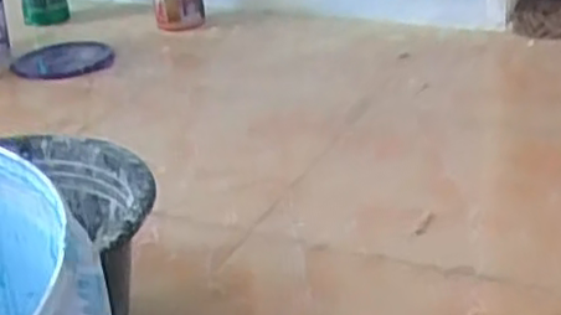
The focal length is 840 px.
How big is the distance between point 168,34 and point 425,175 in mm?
761

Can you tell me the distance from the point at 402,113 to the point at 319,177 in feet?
0.91

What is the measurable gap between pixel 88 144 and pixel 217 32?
35.13 inches

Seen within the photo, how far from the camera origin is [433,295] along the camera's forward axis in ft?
2.88

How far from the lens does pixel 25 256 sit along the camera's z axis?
435 millimetres

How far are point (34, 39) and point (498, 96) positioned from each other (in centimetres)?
102.7

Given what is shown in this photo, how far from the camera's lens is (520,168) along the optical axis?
3.778ft

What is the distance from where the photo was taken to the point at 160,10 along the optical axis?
5.823ft

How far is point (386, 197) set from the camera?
1.06m

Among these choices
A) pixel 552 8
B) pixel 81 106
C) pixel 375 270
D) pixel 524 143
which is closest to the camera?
pixel 375 270

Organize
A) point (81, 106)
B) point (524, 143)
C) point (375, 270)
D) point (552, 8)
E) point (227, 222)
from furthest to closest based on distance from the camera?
point (552, 8) > point (81, 106) > point (524, 143) > point (227, 222) > point (375, 270)

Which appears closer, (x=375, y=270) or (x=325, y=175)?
(x=375, y=270)

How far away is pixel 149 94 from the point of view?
4.518 feet

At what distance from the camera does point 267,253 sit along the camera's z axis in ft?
3.21

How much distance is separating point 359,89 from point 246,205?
1.254 ft

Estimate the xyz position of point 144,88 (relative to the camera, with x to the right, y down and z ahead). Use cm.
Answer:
(-22.5, -11.5, 141.0)

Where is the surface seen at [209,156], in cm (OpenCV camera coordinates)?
(-10.0, -0.1, 119.0)

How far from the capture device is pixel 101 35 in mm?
1807

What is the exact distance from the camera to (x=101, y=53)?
1.61 meters

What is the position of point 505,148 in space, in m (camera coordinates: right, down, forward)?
(0.320, -0.013, 1.186)

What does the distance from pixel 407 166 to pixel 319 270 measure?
0.851 ft

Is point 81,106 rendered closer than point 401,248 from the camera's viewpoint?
No
